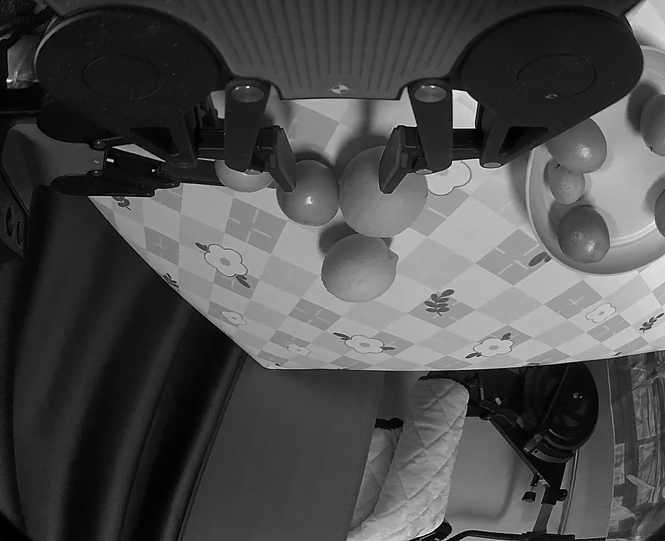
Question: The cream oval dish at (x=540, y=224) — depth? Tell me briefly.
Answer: Approximately 195 millimetres.

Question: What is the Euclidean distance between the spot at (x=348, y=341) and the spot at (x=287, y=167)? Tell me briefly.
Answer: roughly 342 millimetres

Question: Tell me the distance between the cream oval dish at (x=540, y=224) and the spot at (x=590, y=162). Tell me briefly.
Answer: About 70 millimetres.

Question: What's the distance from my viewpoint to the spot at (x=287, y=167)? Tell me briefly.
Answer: 128 millimetres, roughly.

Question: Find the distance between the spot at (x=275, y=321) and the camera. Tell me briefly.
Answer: Roughly 436 millimetres from the viewpoint.

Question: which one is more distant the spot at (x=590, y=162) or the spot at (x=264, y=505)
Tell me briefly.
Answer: The spot at (x=264, y=505), by depth.

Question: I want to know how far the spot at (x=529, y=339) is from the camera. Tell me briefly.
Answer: About 342 millimetres.

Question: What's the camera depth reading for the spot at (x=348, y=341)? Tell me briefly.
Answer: I'd say 430 millimetres.

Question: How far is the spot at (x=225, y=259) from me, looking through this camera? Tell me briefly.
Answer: The spot at (x=225, y=259) sits about 348 millimetres away.

